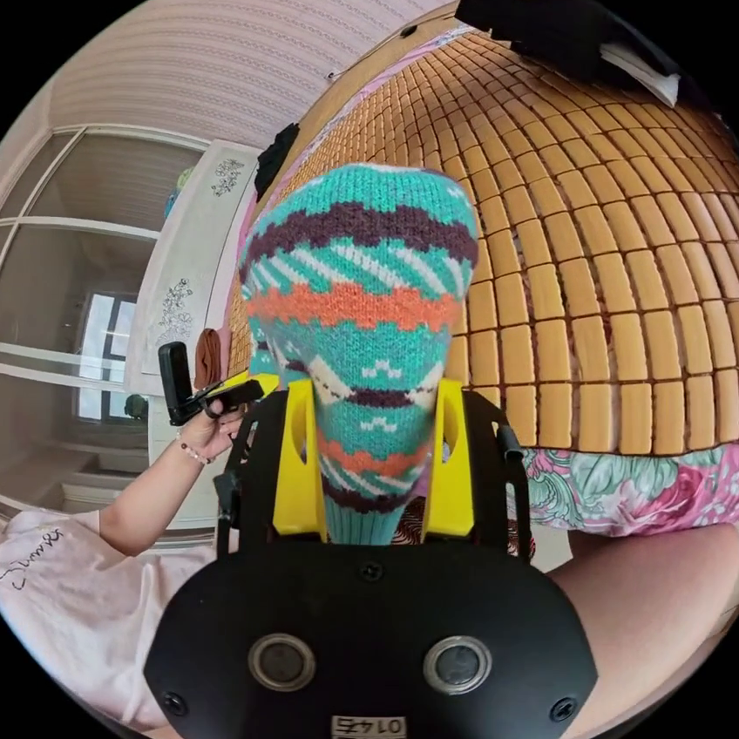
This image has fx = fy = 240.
> How far away from the viewer does the spot at pixel x=566, y=329 sit? Tell me briefly.
About 0.161 meters.
> For this image, determine the depth of the spot at pixel x=473, y=335. Tell me briefly.
Looks like 0.226 meters.
> 0.1 meters: is the spot at pixel x=205, y=425 farther than that from the camera?
yes
> The spot at pixel x=233, y=336 is how far from the camera? Tell me briefly.
About 1.042 meters from the camera.
> camera distance: the spot at pixel x=497, y=395 less than the spot at pixel x=210, y=452?
yes
